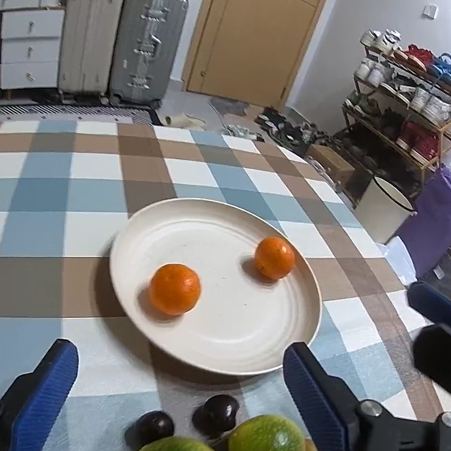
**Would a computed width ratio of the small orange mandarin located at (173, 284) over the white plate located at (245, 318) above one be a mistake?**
yes

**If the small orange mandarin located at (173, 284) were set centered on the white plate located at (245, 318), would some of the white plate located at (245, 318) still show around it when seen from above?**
yes

